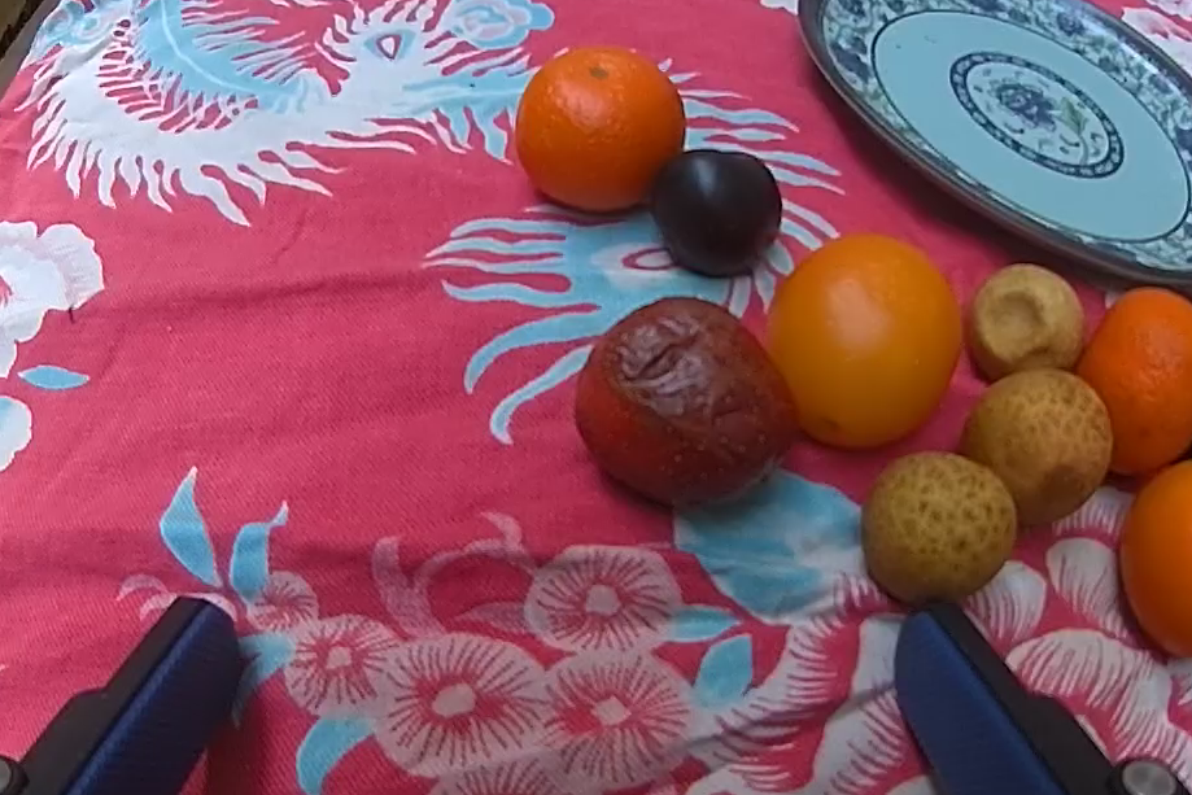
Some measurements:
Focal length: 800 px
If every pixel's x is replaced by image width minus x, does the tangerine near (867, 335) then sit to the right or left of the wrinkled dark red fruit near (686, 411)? Left.
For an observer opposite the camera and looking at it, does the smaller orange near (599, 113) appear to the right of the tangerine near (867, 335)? Yes.
